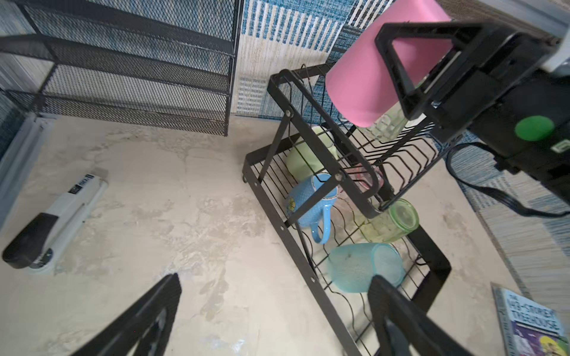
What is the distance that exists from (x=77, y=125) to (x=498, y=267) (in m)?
1.08

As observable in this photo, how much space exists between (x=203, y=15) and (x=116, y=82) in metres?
0.22

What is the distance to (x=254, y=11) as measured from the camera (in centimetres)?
36.7

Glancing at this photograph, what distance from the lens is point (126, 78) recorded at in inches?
15.86

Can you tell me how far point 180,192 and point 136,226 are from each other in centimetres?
9.1

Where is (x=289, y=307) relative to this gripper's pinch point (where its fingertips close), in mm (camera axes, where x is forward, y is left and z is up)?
(266, -26, -178)

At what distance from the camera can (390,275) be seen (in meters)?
0.30

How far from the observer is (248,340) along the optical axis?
32.3 centimetres

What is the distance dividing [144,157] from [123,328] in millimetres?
432

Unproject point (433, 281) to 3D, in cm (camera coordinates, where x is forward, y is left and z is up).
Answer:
(42.4, -33.8, -21.8)

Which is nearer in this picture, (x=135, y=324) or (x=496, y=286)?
(x=135, y=324)

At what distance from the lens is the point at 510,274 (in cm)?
54.5

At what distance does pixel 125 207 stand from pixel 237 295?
25.3 cm

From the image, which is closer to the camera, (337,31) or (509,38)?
(509,38)

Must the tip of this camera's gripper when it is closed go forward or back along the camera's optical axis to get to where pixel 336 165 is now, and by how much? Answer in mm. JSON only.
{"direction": "forward", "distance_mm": 122}

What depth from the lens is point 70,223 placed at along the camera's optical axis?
1.035ft

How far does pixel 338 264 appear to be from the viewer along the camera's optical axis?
0.37 meters

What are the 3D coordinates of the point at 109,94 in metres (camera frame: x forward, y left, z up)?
(0.411, 0.342, 0.152)

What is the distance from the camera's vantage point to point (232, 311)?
336 mm

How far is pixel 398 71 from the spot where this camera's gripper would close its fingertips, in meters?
0.17

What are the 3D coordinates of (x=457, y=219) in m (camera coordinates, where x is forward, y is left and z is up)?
(0.586, -0.536, -0.127)

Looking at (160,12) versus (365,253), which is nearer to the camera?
(365,253)

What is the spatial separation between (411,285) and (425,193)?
276 millimetres

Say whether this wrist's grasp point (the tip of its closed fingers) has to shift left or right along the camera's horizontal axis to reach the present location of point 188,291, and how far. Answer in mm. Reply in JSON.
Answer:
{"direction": "left", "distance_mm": 144}

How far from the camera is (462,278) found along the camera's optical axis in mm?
493

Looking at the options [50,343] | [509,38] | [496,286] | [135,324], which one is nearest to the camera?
[135,324]

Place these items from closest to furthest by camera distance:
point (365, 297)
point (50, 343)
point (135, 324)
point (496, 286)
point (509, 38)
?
point (135, 324) < point (509, 38) < point (50, 343) < point (365, 297) < point (496, 286)
